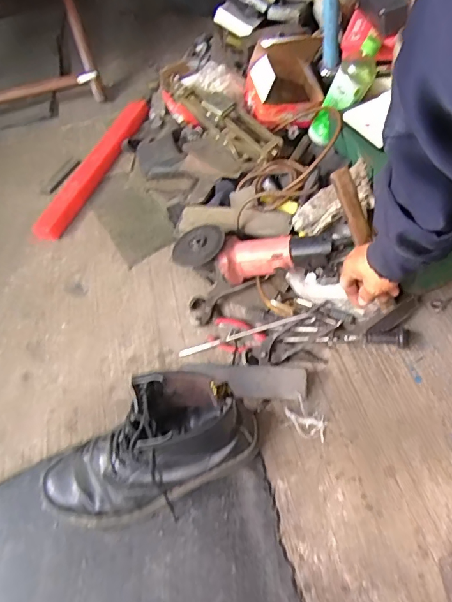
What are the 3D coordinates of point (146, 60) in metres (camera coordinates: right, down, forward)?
(-0.206, -0.638, 1.173)

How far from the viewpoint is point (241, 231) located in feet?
2.593

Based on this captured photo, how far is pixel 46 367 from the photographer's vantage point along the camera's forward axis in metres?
0.744

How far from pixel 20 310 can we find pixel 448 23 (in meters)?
0.781

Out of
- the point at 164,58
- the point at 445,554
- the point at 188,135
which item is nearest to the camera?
the point at 445,554

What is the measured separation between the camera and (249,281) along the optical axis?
0.758 m

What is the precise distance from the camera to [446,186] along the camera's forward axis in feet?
1.283

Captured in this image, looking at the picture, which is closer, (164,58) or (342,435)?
(342,435)

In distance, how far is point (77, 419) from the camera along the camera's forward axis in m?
0.684

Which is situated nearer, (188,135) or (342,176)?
(342,176)

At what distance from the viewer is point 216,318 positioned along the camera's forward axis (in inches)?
29.75

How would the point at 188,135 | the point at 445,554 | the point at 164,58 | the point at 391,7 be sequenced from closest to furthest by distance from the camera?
the point at 445,554
the point at 391,7
the point at 188,135
the point at 164,58

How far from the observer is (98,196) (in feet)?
3.059

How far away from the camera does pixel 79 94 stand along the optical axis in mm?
1077

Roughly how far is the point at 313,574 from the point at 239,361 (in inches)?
11.80

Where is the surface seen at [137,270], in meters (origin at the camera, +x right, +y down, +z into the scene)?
(-0.159, -0.059, 0.833)

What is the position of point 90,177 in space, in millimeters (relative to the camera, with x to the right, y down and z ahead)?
(-273, -257, 934)

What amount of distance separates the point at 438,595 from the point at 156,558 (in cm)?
32.8

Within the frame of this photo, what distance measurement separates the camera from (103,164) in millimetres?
947

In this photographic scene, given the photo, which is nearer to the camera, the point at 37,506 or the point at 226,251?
the point at 37,506

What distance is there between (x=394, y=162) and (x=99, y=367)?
1.777 ft

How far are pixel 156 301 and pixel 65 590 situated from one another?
1.370 ft

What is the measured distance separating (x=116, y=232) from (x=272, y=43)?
17.46 inches
